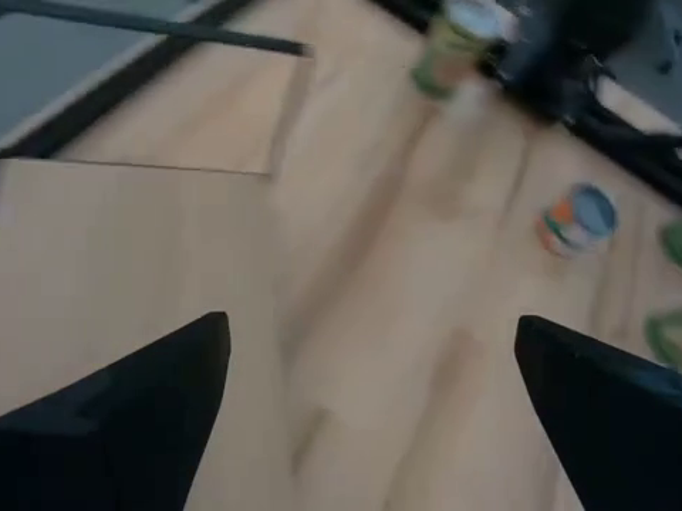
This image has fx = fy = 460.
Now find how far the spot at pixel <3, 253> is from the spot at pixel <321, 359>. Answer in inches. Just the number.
9.6
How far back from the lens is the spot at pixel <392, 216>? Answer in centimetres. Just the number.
48.3
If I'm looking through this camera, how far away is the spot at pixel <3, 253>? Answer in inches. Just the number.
12.1
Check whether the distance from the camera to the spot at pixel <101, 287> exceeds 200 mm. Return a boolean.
true
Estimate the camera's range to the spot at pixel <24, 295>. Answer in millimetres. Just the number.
299
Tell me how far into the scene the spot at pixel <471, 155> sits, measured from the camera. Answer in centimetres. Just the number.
56.3
